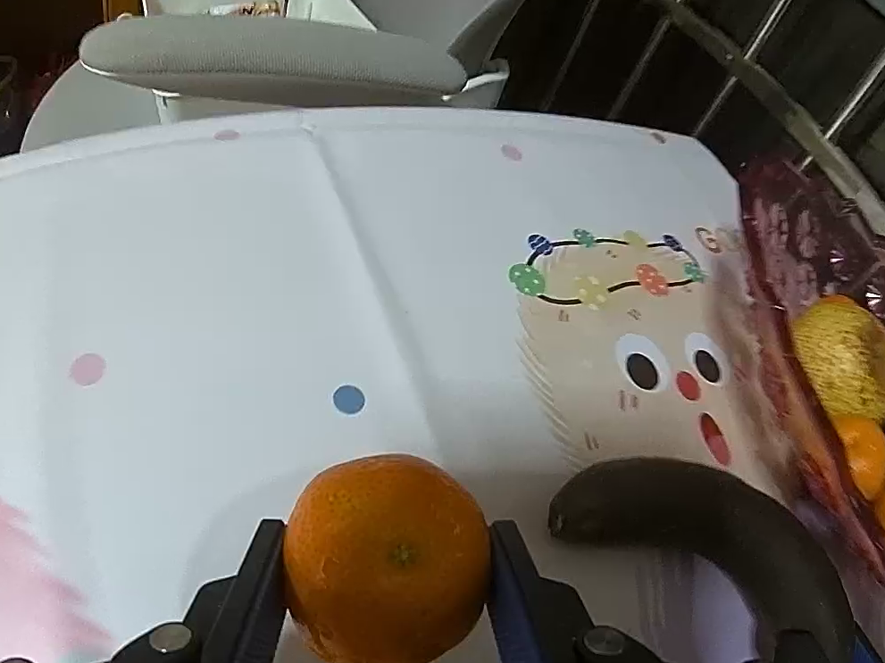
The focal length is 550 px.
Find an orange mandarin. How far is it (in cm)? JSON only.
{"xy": [388, 563], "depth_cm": 9.6}
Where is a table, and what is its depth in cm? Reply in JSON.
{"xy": [204, 294], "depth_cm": 19.0}
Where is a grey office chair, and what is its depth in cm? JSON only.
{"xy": [294, 53], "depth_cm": 25.3}
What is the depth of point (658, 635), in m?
0.162
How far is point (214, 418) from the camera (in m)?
0.169
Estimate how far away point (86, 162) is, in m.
0.209
